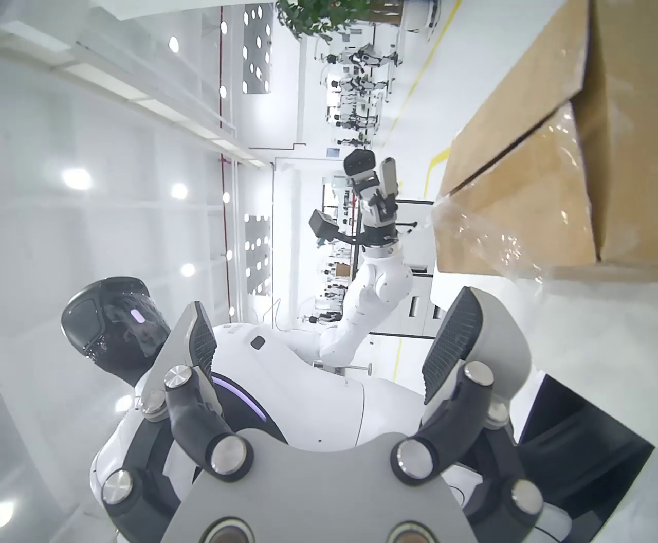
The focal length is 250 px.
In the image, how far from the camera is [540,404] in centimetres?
67.5

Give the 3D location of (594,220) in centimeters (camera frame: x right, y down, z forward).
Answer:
(19.9, -4.4, 17.1)

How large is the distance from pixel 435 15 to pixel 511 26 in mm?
2163

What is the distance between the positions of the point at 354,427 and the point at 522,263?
409 mm

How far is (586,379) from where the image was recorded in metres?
0.322

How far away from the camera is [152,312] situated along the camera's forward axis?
62.5 centimetres

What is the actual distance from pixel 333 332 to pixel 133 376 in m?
0.488

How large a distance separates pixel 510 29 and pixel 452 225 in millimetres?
2114

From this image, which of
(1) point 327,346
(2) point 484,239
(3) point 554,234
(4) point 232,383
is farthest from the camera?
(1) point 327,346

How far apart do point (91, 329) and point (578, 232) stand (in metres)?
0.817

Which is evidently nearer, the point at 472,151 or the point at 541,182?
the point at 541,182

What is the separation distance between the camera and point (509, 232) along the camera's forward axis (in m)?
0.268

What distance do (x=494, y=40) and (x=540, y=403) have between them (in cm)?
236.6

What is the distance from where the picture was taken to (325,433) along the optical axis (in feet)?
1.566

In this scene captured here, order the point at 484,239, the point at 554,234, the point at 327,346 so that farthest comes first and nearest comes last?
the point at 327,346
the point at 484,239
the point at 554,234

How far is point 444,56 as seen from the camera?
8.272 feet

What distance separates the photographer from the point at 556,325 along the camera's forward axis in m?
0.387

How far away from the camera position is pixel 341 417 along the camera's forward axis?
0.496 m

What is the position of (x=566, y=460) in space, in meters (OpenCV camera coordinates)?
(0.586, 0.435, 0.566)

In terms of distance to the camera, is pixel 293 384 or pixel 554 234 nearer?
pixel 554 234

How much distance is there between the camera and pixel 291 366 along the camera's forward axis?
56.4cm

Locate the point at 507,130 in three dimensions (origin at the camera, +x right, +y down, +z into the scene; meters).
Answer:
(0.213, -0.174, 0.274)
